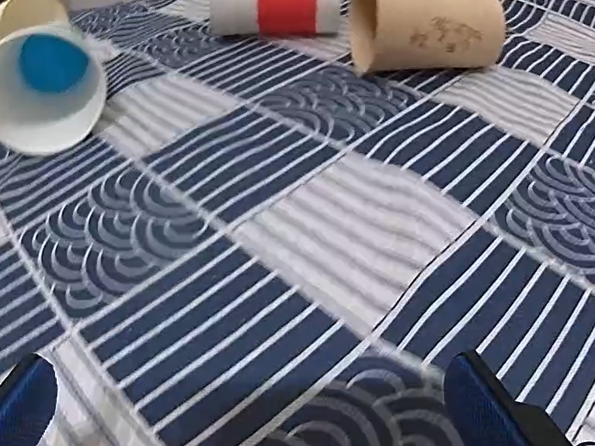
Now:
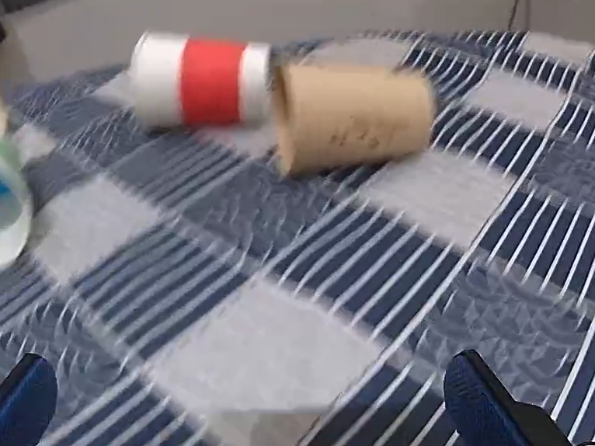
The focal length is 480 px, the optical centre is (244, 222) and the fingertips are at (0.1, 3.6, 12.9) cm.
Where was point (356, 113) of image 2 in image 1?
[437, 16]
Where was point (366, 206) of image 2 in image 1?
[444, 103]
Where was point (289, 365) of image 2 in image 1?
[382, 229]
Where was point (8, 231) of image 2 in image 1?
[78, 114]
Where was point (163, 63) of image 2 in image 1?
out of view
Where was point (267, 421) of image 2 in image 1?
[364, 279]
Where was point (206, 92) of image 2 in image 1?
out of view
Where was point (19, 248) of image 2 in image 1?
[89, 128]
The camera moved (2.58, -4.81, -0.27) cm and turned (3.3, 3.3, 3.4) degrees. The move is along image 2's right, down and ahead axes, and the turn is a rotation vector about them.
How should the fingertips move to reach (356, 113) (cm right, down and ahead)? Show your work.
Same point in image 1: (437, 16)
Lens distortion: too large to triangulate
Depth by eye ≈ 24.9 cm
Right of the camera ≈ 6.0 cm
Down from the camera ≈ -5.9 cm
From the fingertips = (right, down, depth) - fingertips = (6.0, -5.9, 24.9) - (0.1, 3.6, 12.9) = (5.9, -9.5, 12.0) cm
Between the fingers? no
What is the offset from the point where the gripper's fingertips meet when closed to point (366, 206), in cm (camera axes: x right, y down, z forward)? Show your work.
Same point in image 1: (444, 103)
Lens distortion: too large to triangulate
Depth by eye ≈ 25.7 cm
Right of the camera = (x - centre x) · depth / focal length = (366 - 244) · 25.7 / 480 = 6.5 cm
Down from the camera = (y - centre y) · depth / focal length = (206 - 222) · 25.7 / 480 = -0.9 cm
From the fingertips = (right, down, depth) - fingertips = (6.5, -0.9, 25.7) - (0.1, 3.6, 12.9) = (6.4, -4.5, 12.8) cm
Between the fingers? no
